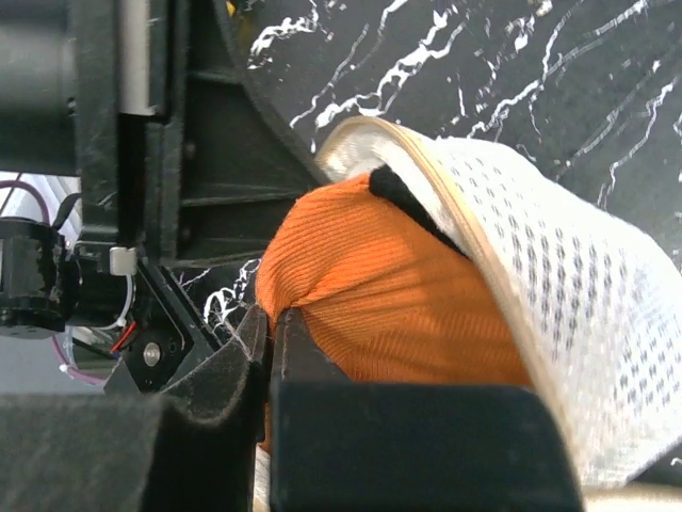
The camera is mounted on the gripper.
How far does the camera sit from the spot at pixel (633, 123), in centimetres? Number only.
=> 24.3
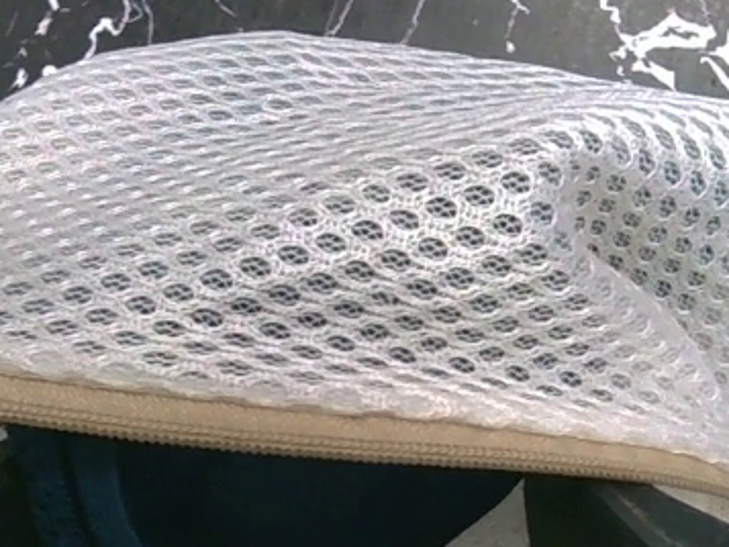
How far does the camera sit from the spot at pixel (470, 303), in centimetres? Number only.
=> 10.7
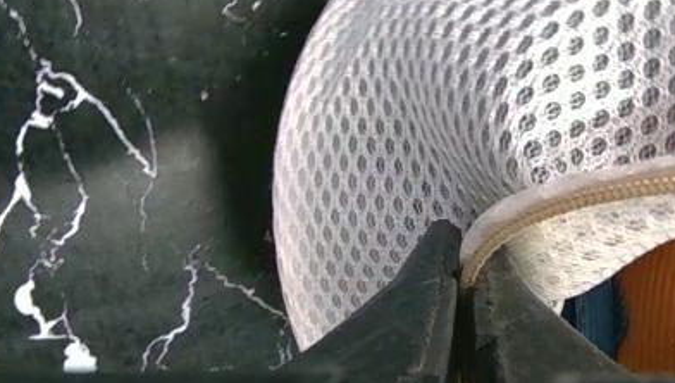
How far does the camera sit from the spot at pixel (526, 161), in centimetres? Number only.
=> 11.5
